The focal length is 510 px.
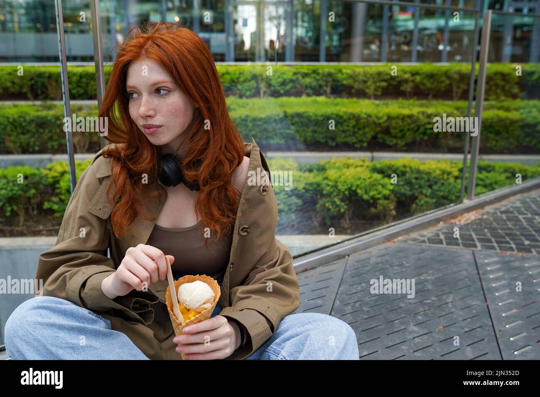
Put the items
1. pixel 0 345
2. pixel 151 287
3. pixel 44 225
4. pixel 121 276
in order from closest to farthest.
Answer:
pixel 121 276, pixel 151 287, pixel 0 345, pixel 44 225

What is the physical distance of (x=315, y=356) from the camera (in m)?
1.64

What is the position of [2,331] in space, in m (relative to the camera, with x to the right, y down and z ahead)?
(-1.88, 0.93, 3.59)

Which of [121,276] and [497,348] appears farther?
[497,348]

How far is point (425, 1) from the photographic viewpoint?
30.9 feet

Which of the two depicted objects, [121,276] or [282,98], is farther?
[282,98]

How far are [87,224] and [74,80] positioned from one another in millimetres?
1497

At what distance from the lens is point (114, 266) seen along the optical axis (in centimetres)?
209

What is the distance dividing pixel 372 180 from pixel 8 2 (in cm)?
358

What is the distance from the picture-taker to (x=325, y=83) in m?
4.46

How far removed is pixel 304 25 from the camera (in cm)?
429

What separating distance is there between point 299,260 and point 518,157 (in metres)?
3.81

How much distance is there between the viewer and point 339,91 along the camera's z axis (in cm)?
455

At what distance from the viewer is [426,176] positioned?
5289mm

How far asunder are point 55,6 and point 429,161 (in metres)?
3.81

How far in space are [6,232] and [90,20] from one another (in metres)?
1.69

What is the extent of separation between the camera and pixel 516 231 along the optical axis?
4.98m

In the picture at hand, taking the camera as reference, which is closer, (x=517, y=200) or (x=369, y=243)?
(x=369, y=243)

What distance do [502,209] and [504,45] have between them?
2012mm

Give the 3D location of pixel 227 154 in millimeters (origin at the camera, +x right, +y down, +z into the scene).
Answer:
(-172, -175, 2041)

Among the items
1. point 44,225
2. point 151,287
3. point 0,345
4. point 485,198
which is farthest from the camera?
point 485,198

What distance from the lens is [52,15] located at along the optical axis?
326 centimetres

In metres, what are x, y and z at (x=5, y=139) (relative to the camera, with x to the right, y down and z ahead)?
(-1.97, -0.44, 3.80)
